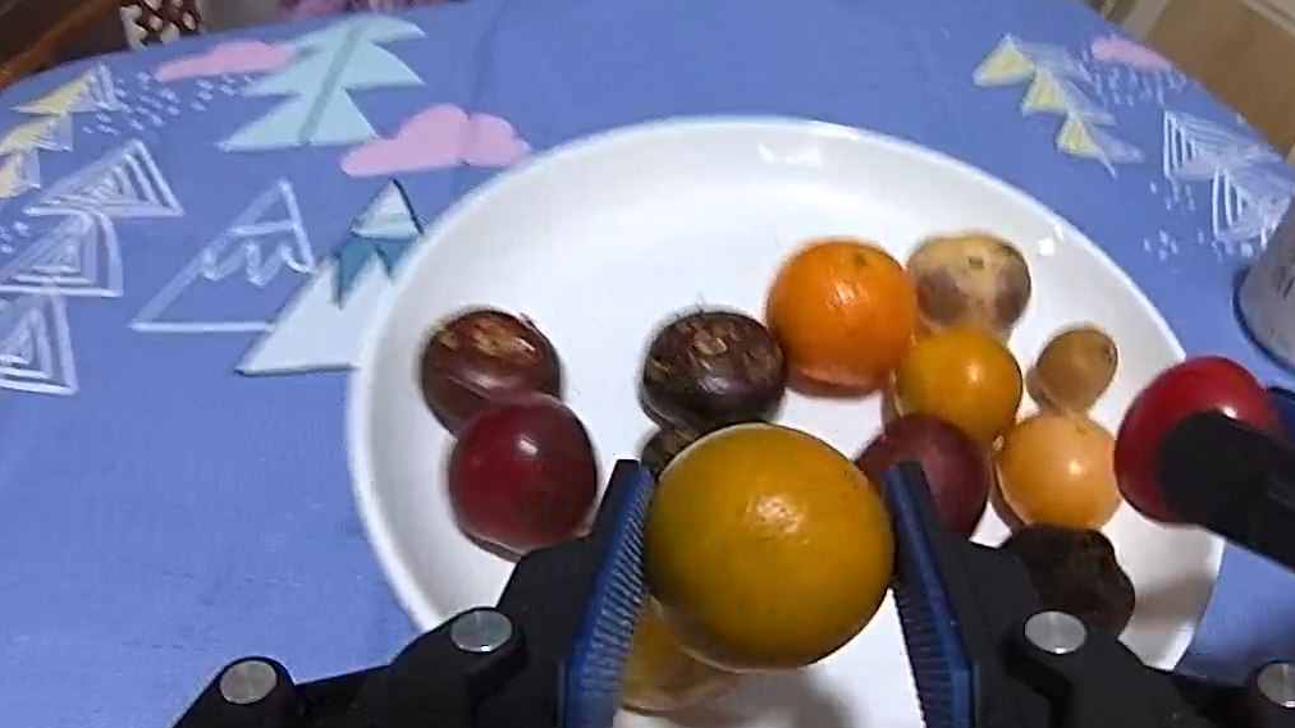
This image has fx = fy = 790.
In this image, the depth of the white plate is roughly 28 centimeters.
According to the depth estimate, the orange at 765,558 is 10 centimeters from the camera.
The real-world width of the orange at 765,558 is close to 3 centimeters.
